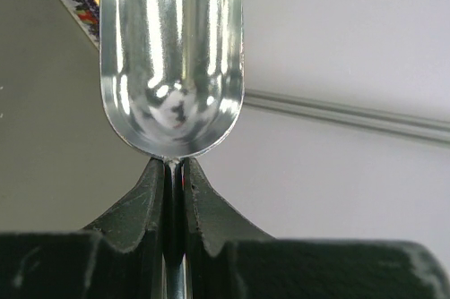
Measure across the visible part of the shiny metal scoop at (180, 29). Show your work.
Physical size ≈ 4.9 cm
Opposite edges: (99, 29), (242, 29)
Size in pixels = 242 − 99 = 143 px
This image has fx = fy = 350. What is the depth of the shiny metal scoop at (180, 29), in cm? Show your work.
Distance from the camera = focal length × physical size / size in pixels = 350 × 4.9 / 143 = 12.0 cm
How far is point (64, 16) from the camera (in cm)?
39.6
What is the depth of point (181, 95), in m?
0.122
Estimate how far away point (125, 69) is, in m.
0.119
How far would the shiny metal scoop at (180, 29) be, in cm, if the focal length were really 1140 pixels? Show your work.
Distance from the camera = focal length × physical size / size in pixels = 1140 × 4.9 / 143 = 39.1 cm
